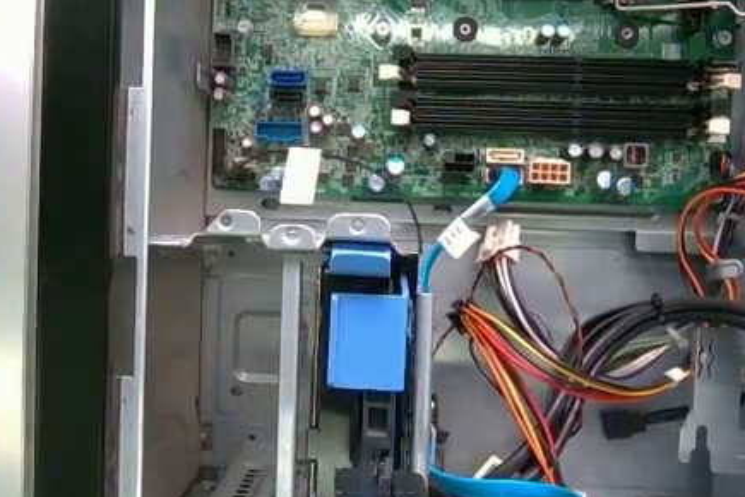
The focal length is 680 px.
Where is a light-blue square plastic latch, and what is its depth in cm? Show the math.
Position in the image: (367, 324)
Opposite edges: (365, 390), (370, 294)
Size in pixels = √((370 − 365)² + (390 − 294)²) = 96 px
Physical size ≈ 2.6 cm
Depth = focal length × physical size / size in pixels = 680 × 2.6 / 96 = 18.4 cm
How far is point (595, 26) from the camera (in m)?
0.316
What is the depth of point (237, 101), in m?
0.326
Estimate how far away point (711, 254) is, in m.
0.296
